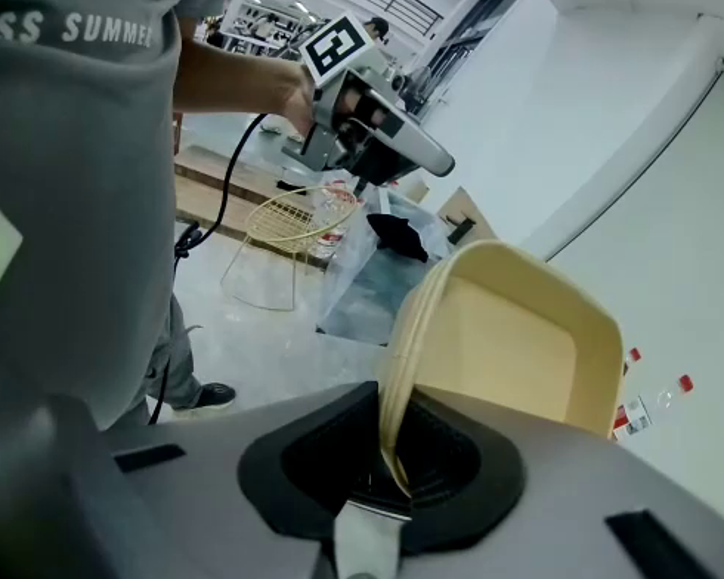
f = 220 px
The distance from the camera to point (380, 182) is 25.1 cm.
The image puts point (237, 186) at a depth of 144.2 cm.
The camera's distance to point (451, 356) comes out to 13.5 cm.
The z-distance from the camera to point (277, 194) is 157.2 cm.
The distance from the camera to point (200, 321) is 103.9 cm.
